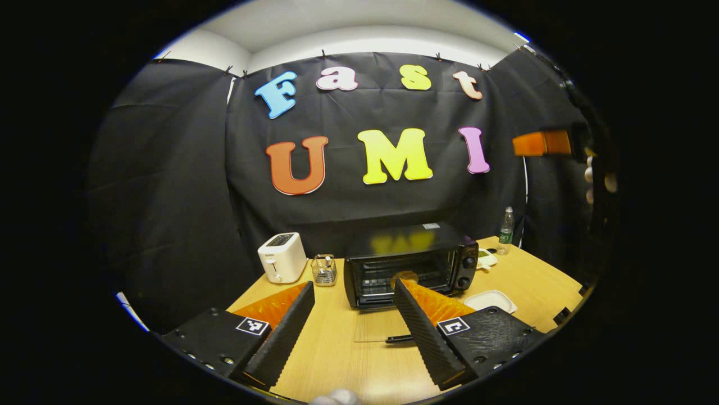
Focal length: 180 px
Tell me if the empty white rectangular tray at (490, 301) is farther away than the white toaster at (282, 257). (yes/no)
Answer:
No.
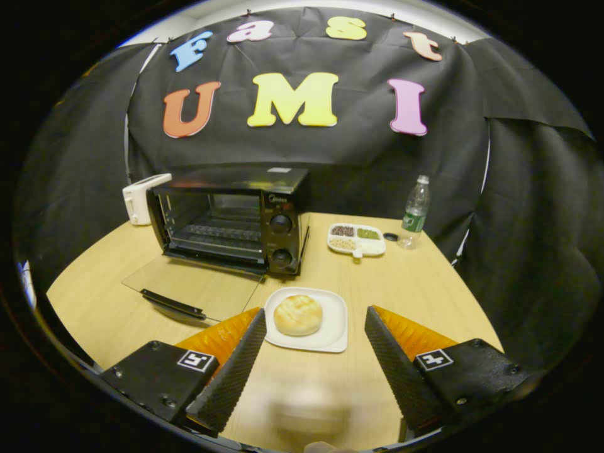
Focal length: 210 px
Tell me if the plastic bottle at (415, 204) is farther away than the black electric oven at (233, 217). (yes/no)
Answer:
No.
